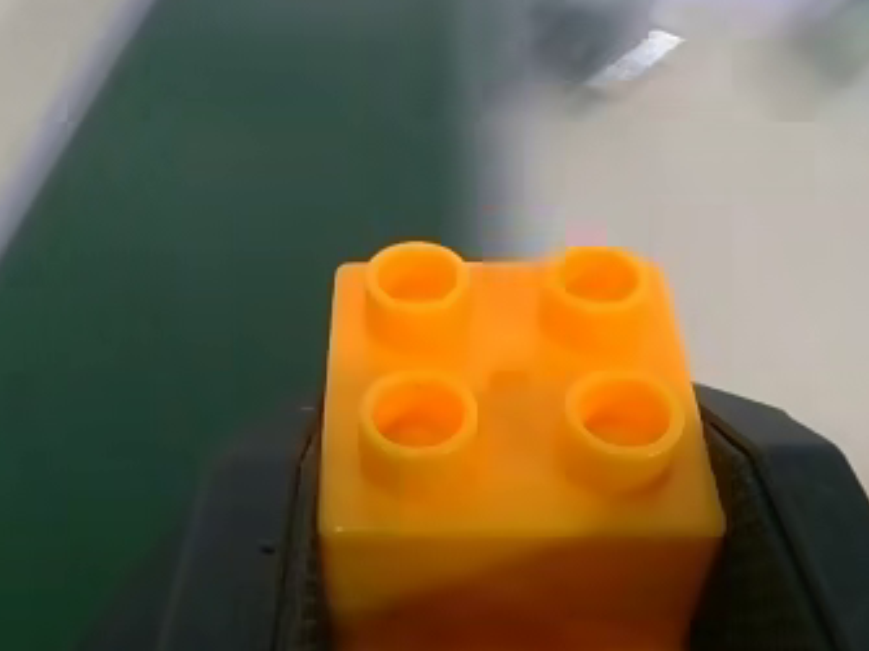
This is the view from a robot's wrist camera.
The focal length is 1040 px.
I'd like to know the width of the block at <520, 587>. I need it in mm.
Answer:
29 mm
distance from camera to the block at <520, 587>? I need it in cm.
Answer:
7.6 cm or so.
